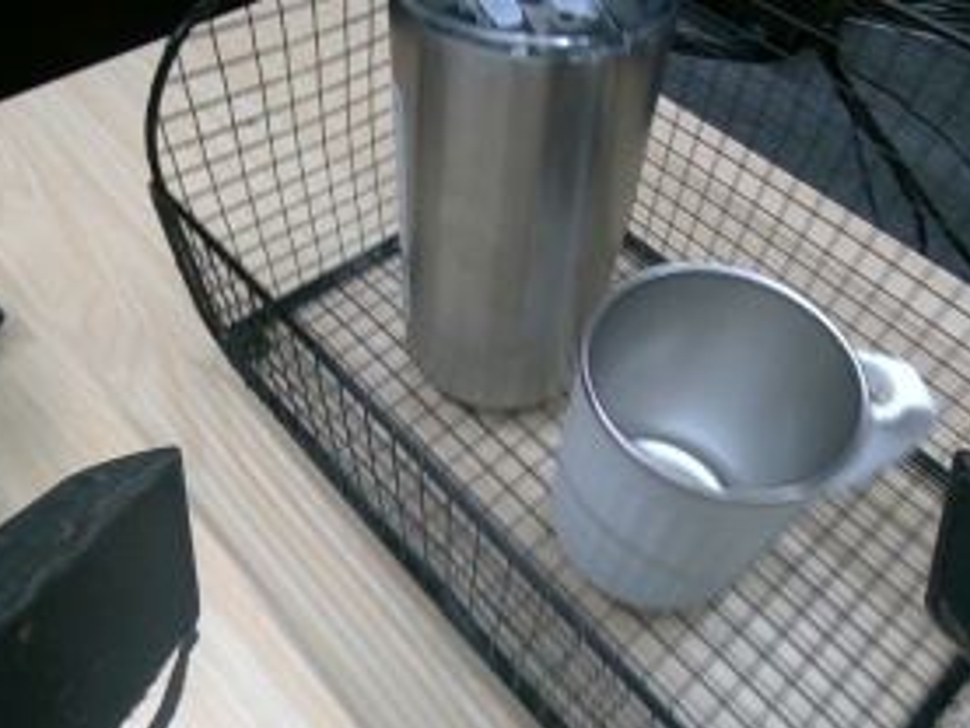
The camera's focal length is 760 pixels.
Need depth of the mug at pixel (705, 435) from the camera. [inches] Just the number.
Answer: 12.5
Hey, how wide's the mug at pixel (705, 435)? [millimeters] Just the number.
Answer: 115
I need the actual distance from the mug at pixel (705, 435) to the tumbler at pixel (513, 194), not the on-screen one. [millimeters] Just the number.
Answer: 139
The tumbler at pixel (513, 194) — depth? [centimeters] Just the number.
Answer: 23.6
